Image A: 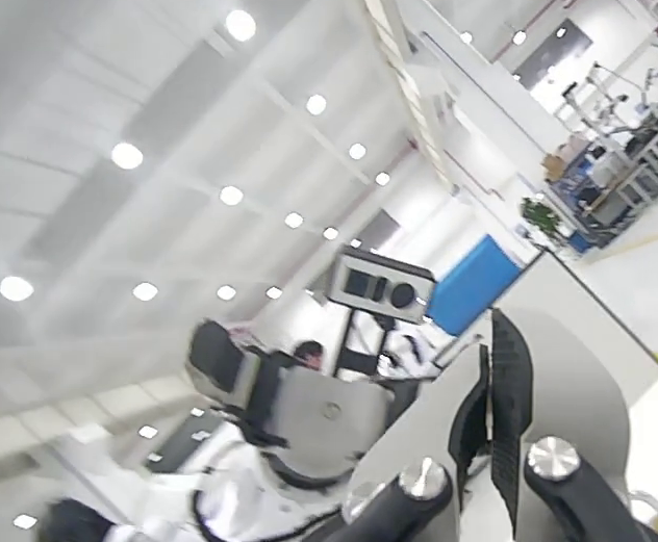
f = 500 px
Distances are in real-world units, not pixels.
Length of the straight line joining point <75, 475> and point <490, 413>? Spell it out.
Six hundred forty-four centimetres.
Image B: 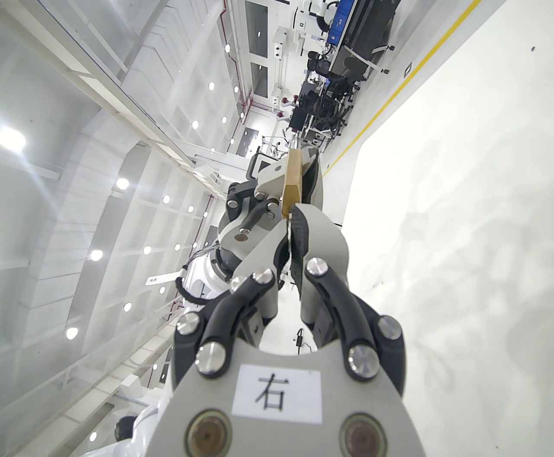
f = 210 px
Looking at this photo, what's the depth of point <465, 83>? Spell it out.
Twenty-nine centimetres.
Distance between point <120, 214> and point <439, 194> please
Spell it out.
Five hundred forty-four centimetres.
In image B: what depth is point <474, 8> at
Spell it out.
One hundred thirty-two centimetres.
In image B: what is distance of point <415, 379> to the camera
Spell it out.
Twenty-four centimetres.
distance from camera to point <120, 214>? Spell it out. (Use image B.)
Four hundred thirty centimetres.
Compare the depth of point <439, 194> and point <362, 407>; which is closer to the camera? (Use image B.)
Point <362, 407>.
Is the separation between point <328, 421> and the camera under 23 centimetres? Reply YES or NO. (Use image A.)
NO.
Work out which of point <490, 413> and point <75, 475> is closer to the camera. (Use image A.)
Point <490, 413>.
